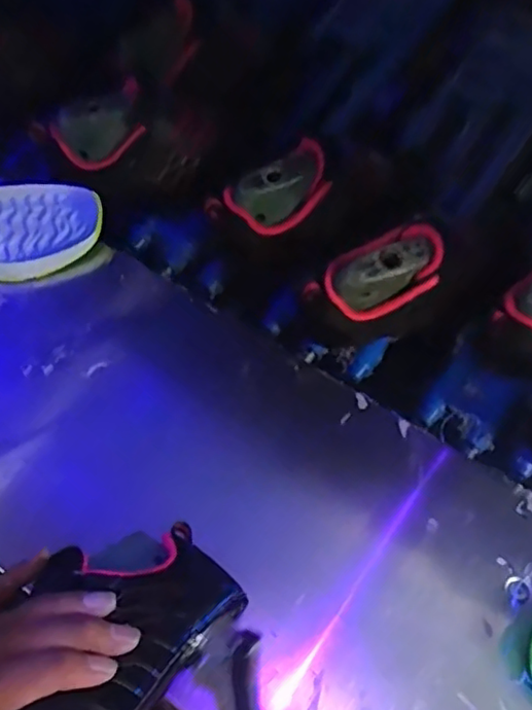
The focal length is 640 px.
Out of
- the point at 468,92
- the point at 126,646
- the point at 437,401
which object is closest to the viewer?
the point at 126,646

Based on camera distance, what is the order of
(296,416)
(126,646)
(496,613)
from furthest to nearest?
1. (296,416)
2. (496,613)
3. (126,646)

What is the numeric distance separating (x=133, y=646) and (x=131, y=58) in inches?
19.25

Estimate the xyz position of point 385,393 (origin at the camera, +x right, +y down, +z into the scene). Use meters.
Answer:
(0.094, 0.034, 0.526)

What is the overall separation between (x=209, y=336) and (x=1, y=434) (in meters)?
0.164

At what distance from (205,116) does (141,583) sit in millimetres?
384

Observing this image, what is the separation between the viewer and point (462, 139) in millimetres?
622

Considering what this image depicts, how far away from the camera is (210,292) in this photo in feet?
1.797

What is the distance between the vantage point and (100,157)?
53.4cm

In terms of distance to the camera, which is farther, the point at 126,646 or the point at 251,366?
the point at 251,366

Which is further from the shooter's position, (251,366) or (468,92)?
(468,92)

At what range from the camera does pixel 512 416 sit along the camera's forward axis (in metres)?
0.486

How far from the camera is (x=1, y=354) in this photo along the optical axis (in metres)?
0.453

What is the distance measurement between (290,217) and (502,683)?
351 millimetres

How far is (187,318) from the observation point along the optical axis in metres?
0.478

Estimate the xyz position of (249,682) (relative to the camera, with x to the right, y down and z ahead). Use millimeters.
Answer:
(-8, 163, 297)

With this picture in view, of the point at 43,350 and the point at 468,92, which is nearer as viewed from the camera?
the point at 43,350

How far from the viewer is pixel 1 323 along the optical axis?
18.47 inches

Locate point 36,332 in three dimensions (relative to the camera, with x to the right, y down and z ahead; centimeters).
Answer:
(-17.1, -1.5, 46.7)

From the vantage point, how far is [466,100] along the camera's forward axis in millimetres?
652

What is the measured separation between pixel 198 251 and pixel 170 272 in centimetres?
2.9

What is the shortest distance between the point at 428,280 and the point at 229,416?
0.166 meters

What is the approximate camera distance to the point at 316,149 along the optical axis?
1.620ft
